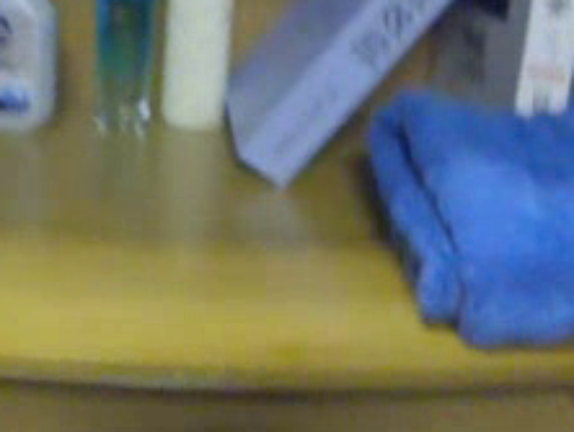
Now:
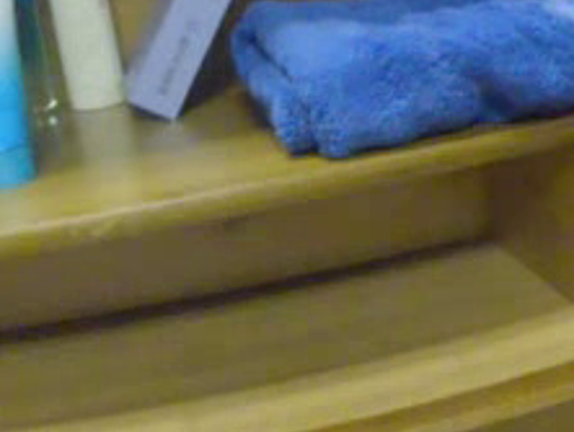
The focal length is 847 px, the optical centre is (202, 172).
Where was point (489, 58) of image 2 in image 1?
out of view
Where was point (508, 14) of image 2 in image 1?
out of view
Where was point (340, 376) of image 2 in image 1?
out of view
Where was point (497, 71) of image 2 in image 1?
out of view
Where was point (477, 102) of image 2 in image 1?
out of view
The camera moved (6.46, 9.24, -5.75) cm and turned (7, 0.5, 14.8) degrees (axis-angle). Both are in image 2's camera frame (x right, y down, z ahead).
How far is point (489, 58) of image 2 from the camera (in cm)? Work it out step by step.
Match in image 1: out of view, so can't triangulate
Depth by eye: about 34.7 cm
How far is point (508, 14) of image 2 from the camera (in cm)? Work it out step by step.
Match in image 1: out of view, so can't triangulate
Depth by eye: about 36.2 cm
